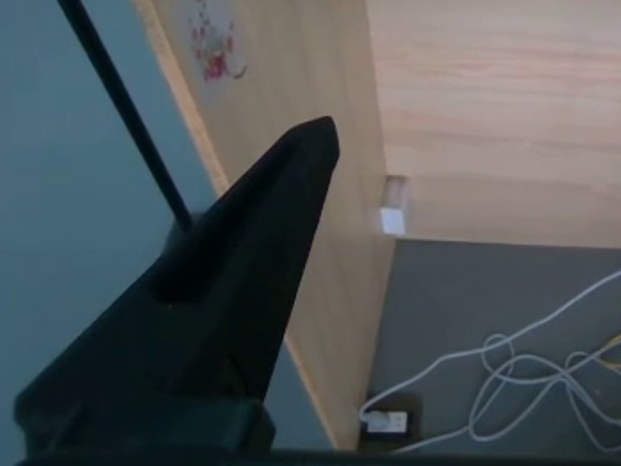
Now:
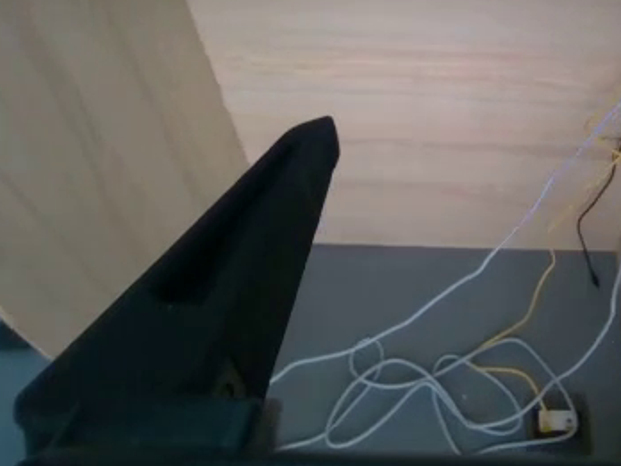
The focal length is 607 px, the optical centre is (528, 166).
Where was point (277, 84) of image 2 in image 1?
[434, 84]
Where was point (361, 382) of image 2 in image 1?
[497, 377]
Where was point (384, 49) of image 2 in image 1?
[549, 50]
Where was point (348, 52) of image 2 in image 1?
[512, 53]
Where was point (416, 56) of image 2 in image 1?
[578, 57]
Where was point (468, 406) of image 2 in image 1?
[603, 401]
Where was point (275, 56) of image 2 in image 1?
[440, 55]
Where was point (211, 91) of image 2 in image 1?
[372, 90]
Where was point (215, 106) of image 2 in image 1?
[374, 104]
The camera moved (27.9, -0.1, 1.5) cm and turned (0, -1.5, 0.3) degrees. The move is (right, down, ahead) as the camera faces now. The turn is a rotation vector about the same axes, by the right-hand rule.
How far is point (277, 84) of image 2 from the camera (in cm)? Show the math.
Same point in image 1: (434, 84)
Lens distortion: small
With the camera's turn undone = (434, 84) rotated by (0, 1.5, -0.3) degrees = (450, 85)
Disparity in x = 450 - 277 = 173 px
Pixels from centre = 450 - 528 = -78 px
Depth = (focal length × move right - pixels from centre × move ahead) / disparity = (607 × 27.9 - (-78) × 1.5) / 173 = (16935.3 - (-117)) / 173 = 17052.3 / 173 = 98.6 cm
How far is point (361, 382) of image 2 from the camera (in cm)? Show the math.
Same point in image 1: (497, 377)
Lens distortion: small
With the camera's turn undone = (497, 377) rotated by (0, 1.5, -0.3) degrees = (514, 377)
Disparity in x = 514 - 361 = 153 px
Pixels from centre = 514 - 528 = -14 px
Depth = (focal length × move right - pixels from centre × move ahead) / disparity = (607 × 27.9 - (-14) × 1.5) / 153 = (16935.3 - (-21)) / 153 = 16956.3 / 153 = 110.8 cm
